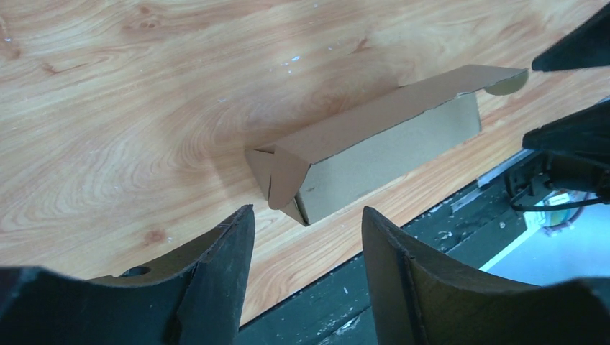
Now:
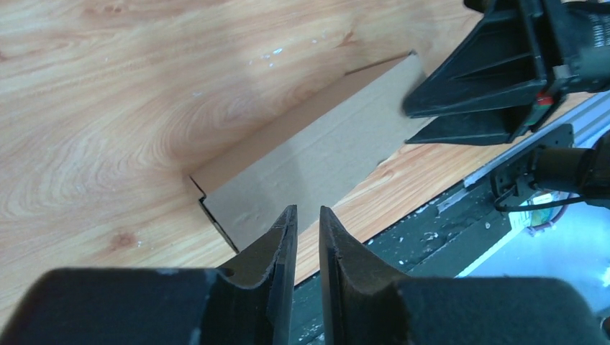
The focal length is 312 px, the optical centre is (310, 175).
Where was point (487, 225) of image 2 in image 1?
[501, 224]
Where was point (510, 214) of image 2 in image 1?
[525, 214]
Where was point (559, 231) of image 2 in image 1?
[577, 230]
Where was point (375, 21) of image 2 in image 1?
[388, 27]
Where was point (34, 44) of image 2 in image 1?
[81, 58]
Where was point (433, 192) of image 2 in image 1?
[447, 192]
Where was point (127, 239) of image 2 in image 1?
[159, 235]
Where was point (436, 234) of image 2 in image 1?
[450, 233]
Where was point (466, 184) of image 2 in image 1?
[480, 184]
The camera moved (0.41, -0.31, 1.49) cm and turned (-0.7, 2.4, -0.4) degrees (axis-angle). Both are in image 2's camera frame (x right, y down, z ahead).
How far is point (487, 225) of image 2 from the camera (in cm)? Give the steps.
In image 1: (501, 224)
Lens distortion: small
With the camera's turn undone = (501, 224) rotated by (0.7, -2.4, 0.4) degrees = (483, 220)
Shift in y = 220 - 225 = -5 px, too small to triangulate
Estimated depth ~ 42.4 cm
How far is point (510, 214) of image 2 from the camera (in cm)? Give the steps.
In image 1: (525, 214)
Lens distortion: small
With the camera's turn undone = (525, 214) rotated by (0.7, -2.4, 0.4) degrees = (506, 211)
Shift in x = 506 - 510 = -4 px, too small to triangulate
Estimated depth ~ 45.0 cm
